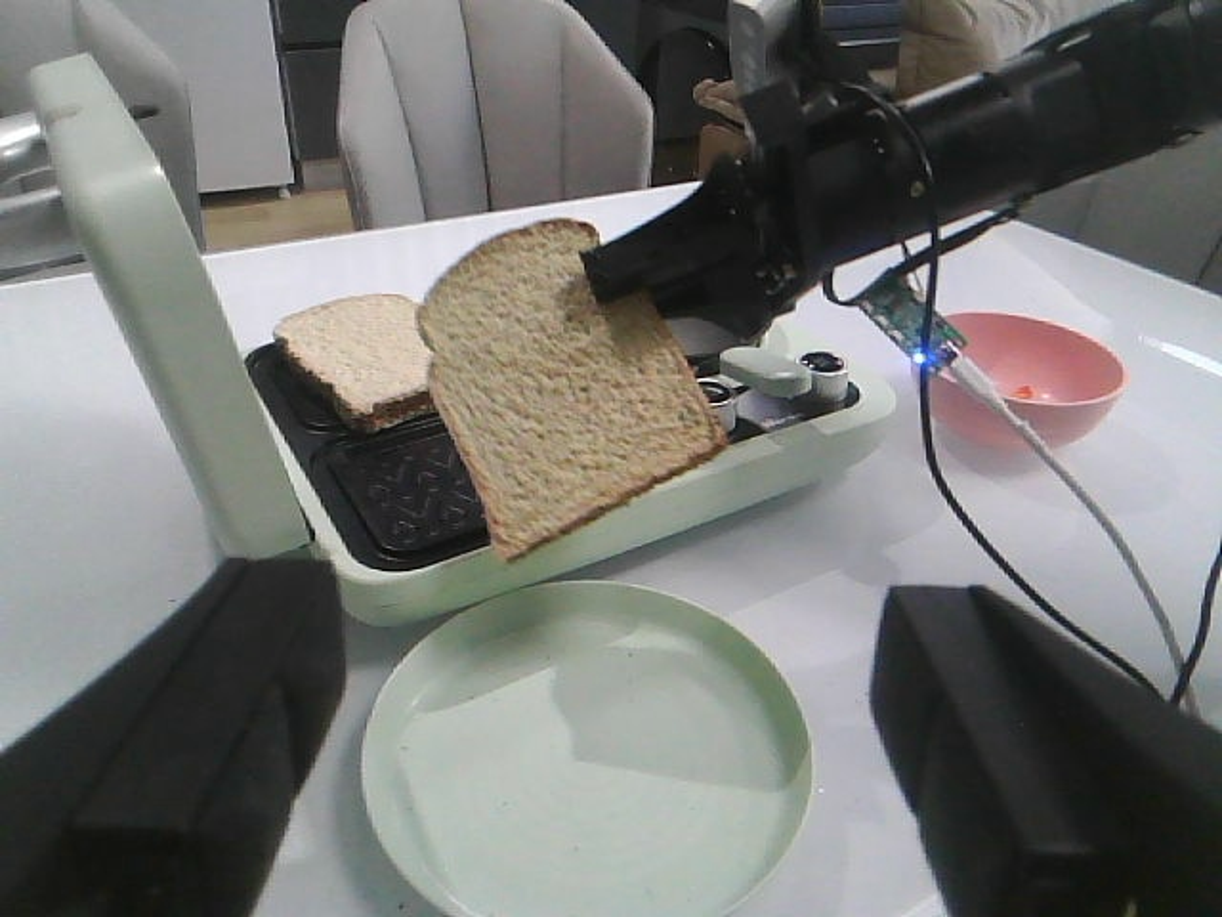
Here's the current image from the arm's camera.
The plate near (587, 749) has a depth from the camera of 39.9 cm.
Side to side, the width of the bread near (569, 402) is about 9.6 cm.
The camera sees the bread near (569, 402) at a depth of 37.6 cm.
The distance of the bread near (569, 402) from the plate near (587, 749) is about 14.9 cm.
